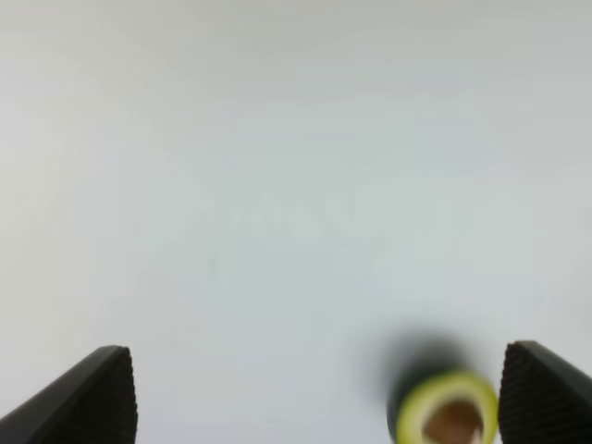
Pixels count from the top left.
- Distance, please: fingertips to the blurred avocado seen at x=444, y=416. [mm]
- The blurred avocado seen at x=444, y=416 lies roughly 201 mm from the fingertips.
